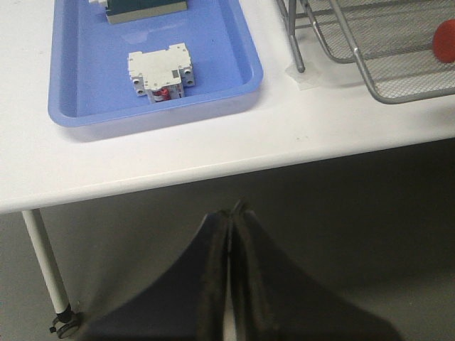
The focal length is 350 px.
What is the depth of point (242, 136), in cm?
41.6
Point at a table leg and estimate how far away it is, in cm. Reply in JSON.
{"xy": [67, 322], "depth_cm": 103.1}
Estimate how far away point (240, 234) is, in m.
0.099
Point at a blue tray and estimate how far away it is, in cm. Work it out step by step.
Location: (90, 89)
Endpoints: (51, 63), (259, 63)
Size in the image = 259 - 51 = 208 px
True size ≈ 26.5 cm
Depth = focal length · true size / size in the image = 350 · 26.5 / 208 = 44.6 cm
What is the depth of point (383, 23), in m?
0.487
